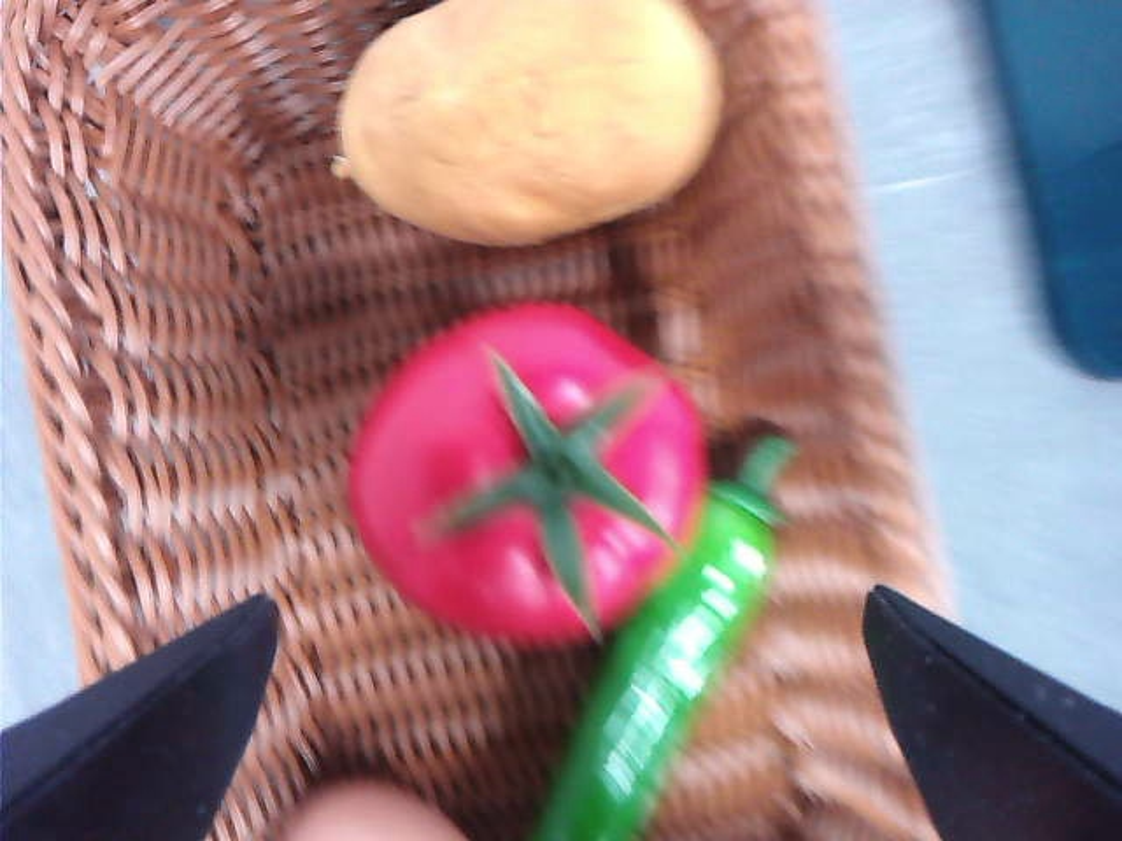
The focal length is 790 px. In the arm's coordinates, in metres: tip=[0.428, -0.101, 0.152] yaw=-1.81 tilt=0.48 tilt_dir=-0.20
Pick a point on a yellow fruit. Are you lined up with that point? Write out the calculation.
Yellow fruit: at (504, 121)
Spot straight below the gripper: (584, 588)
Gap right in the image ≈ -0.017 m
Gap up in the image ≈ 0.102 m
Image right, in the arm's axes = (cos(yaw), sin(yaw)) = (cos(-1.81), sin(-1.81)) = (-0.237, -0.972)
Image up, in the arm's axes = (-sin(yaw), cos(yaw)) = (0.972, -0.237)
Move = gap right × image right + gap up × image up = -0.017 × (-0.237, -0.972) + 0.102 × (0.972, -0.237) = (0.103, -0.008) m
Goal = tip + move = (0.428, -0.101) + (0.103, -0.008) = (0.531, -0.109) m
Length of the move = √(0.103² + (-0.008)²) = 0.103 m
Lined up (within 0.02 m)? 0.103 ≥ 0.02, so no
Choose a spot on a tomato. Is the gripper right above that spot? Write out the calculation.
Tomato: at (442, 445)
Spot straight below the gripper: (584, 588)
Gap right in the image ≈ -0.030 m
Gap up in the image ≈ 0.030 m
Image right, in the arm's axes = (cos(yaw), sin(yaw)) = (cos(-1.81), sin(-1.81)) = (-0.237, -0.972)
Image up, in the arm's axes = (-sin(yaw), cos(yaw)) = (0.972, -0.237)
Move = gap right × image right + gap up × image up = -0.030 × (-0.237, -0.972) + 0.030 × (0.972, -0.237) = (0.036, 0.022) m
Goal = tip + move = (0.428, -0.101) + (0.036, 0.022) = (0.464, -0.079) m
Length of the move = √(0.036² + 0.022²) = 0.042 m
Lined up (within 0.02 m)? 0.042 ≥ 0.02, so no
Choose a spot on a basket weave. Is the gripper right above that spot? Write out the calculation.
Basket weave: at (216, 296)
Spot straight below the gripper: (584, 588)
Gap right in the image ≈ -0.103 m
Gap up in the image ≈ 0.077 m
Image right, in the arm's axes = (cos(yaw), sin(yaw)) = (cos(-1.81), sin(-1.81)) = (-0.237, -0.972)
Image up, in the arm's axes = (-sin(yaw), cos(yaw)) = (0.972, -0.237)
Move = gap right × image right + gap up × image up = -0.103 × (-0.237, -0.972) + 0.077 × (0.972, -0.237) = (0.099, 0.082) m
Goal = tip + move = (0.428, -0.101) + (0.099, 0.082) = (0.527, -0.019) m
Length of the move = √(0.099² + 0.082²) = 0.129 m
Lined up (within 0.02 m)? 0.129 ≥ 0.02, so no
